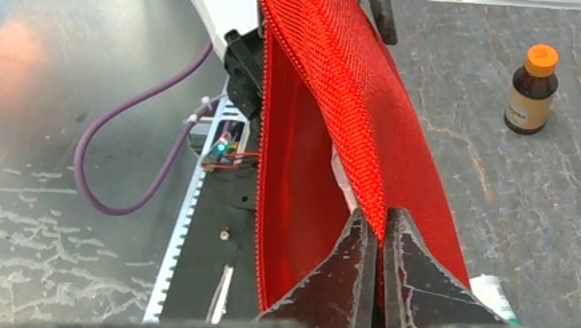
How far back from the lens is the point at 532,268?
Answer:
50.0 centimeters.
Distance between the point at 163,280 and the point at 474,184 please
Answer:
30.8 centimeters.
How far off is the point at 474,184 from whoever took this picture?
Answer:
55.7 centimeters.
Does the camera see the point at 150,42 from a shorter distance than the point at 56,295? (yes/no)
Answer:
No.
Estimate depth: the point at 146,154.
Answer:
63.7 centimeters.
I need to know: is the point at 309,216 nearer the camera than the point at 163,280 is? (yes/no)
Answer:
Yes.
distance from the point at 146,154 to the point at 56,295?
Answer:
16.1 centimeters.
